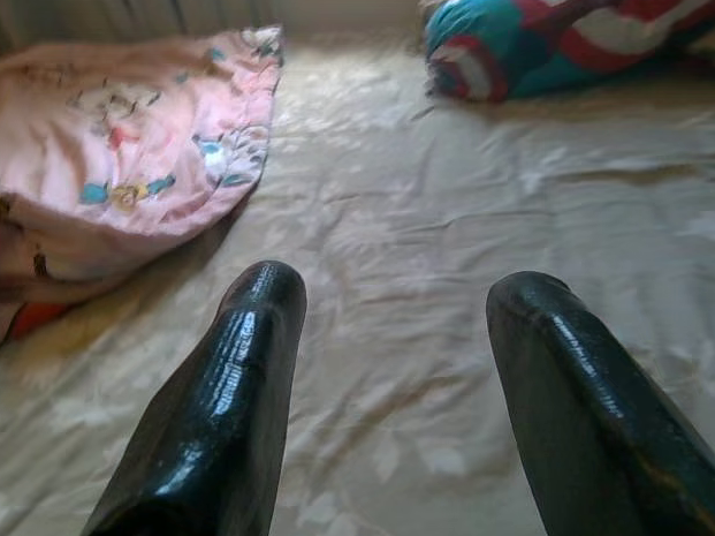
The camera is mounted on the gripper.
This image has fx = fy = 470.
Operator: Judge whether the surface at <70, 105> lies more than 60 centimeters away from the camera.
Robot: Yes.
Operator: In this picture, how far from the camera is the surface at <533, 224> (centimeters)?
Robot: About 56.2 centimeters from the camera.
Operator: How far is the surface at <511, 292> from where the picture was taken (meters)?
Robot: 0.093 meters, roughly.
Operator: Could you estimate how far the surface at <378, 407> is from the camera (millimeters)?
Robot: Roughly 378 millimeters.
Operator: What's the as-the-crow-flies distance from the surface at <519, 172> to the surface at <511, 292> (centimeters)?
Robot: It's about 61.5 centimeters.
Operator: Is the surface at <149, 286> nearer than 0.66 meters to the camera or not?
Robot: Yes.
